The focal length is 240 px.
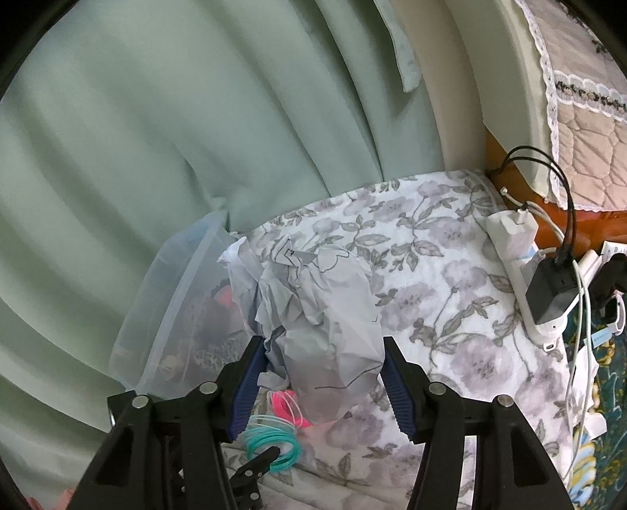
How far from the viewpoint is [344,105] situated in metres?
0.317

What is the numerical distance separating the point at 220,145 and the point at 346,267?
15.97 inches

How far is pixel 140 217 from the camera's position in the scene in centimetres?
45.8

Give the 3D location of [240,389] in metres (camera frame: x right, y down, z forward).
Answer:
(-0.027, 0.048, 0.075)

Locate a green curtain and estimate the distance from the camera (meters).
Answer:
[176,116], 0.339 meters

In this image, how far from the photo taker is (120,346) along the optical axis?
299 mm

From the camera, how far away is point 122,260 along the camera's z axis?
0.435 metres

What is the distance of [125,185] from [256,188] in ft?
1.018

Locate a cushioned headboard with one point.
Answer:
[573,96]

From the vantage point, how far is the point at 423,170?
0.412m

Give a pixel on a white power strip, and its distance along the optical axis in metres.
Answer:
[521, 275], 0.197 metres

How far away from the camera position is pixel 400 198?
1.345ft

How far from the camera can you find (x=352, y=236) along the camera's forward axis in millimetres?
405

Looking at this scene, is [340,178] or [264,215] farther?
[264,215]

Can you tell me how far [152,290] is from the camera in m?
0.389

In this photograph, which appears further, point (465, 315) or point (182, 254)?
point (182, 254)

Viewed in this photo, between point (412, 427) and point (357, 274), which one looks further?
point (357, 274)

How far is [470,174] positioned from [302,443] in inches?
19.59

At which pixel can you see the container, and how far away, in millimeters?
[176,314], 247 millimeters

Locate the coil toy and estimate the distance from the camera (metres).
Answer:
(275,425), 0.249 metres

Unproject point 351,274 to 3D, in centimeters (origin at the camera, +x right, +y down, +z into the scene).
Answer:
(1.7, 0.8, 10.4)

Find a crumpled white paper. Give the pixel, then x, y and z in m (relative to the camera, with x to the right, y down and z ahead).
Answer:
[327, 326], at (0.005, 0.029, 0.094)

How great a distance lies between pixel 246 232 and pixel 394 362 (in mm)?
567
